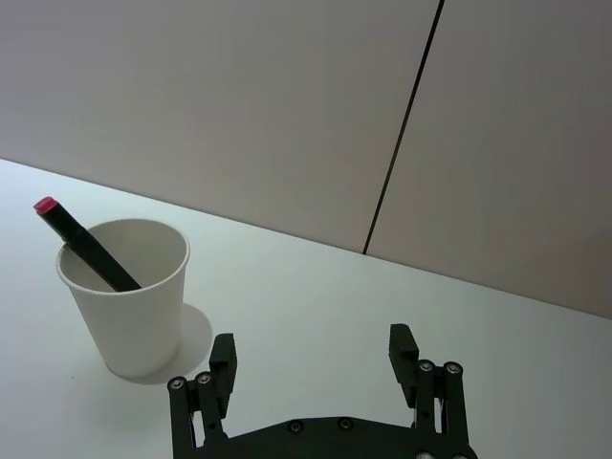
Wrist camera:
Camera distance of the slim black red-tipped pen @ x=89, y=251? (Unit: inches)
10.8 in.
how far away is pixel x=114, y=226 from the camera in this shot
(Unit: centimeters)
30.1 cm.
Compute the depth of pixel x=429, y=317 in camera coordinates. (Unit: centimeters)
43.2 cm.
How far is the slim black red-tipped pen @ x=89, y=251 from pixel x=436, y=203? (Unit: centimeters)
35.6 cm.
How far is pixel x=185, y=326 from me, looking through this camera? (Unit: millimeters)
371 mm.
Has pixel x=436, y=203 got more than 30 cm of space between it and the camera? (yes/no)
Yes.
